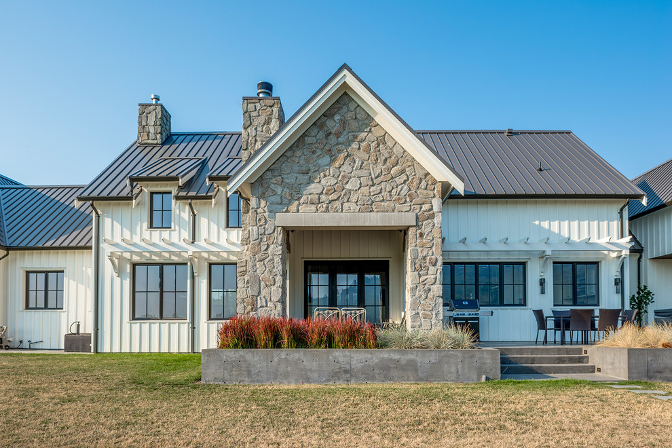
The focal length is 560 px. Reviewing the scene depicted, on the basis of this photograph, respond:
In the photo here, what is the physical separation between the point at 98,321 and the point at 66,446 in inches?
393

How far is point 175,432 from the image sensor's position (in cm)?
629

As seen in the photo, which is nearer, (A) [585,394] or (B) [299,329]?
(A) [585,394]

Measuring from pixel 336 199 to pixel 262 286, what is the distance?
2251 mm

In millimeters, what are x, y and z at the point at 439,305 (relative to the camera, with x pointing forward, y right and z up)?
(10820, 2007, -1573)

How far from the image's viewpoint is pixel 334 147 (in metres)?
11.2

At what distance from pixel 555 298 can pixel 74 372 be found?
11.4 meters

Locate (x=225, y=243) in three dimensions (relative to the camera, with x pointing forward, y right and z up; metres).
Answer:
(15.01, -2.97, -0.52)

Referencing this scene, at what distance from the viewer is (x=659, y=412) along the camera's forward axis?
23.5ft

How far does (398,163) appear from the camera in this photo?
11086 mm

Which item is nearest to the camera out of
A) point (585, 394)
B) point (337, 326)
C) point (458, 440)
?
point (458, 440)

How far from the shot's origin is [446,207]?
47.7 feet

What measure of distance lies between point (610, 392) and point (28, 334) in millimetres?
15092

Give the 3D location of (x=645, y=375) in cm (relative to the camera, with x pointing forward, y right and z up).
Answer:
(980, 544, -266)

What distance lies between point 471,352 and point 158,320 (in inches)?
359

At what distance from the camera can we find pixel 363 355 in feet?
30.9

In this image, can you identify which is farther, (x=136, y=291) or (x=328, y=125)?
(x=136, y=291)

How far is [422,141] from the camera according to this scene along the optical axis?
10.8m

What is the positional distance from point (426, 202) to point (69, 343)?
1067 cm

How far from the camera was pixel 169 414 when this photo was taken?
710cm

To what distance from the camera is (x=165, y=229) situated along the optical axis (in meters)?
15.2

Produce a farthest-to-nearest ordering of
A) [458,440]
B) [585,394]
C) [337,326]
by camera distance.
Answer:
[337,326]
[585,394]
[458,440]

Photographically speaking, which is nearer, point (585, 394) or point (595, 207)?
point (585, 394)
